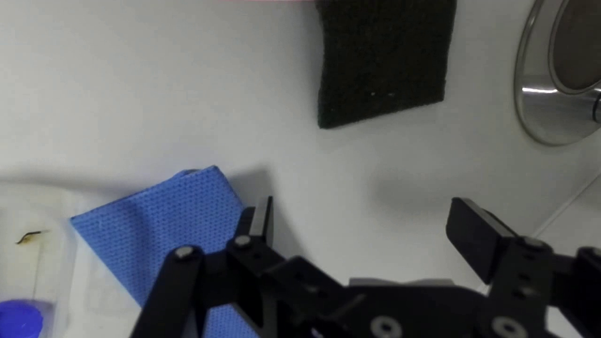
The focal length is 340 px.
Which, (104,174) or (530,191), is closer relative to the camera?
(104,174)

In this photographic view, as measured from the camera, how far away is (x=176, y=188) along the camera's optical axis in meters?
0.225

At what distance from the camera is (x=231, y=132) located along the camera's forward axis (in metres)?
0.253

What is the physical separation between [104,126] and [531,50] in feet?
1.204

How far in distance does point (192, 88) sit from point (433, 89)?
7.78 inches

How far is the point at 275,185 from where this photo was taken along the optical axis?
28.1 cm

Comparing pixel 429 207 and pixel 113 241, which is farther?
pixel 429 207

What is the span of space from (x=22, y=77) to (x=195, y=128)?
0.329 ft

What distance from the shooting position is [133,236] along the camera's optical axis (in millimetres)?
238

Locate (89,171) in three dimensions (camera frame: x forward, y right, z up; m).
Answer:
(0.230, -0.142, -0.001)

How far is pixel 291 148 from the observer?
27.5 centimetres

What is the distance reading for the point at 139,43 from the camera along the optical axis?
0.702 feet

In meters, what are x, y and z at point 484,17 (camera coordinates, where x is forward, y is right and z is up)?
(0.298, 0.159, 0.132)

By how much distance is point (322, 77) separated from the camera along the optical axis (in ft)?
0.835

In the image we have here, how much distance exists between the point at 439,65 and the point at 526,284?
0.238 m

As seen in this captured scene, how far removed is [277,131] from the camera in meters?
0.266

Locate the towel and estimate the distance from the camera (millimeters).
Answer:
(385, 61), 266 millimeters

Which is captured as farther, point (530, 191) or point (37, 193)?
point (530, 191)
